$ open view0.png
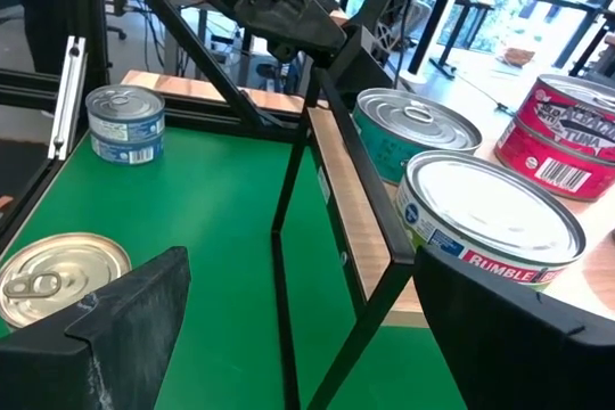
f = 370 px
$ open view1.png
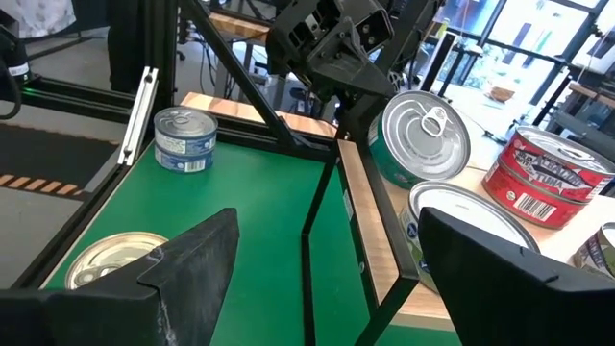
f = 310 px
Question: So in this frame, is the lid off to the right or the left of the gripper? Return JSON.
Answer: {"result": "left"}

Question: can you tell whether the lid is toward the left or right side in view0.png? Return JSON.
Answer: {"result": "left"}

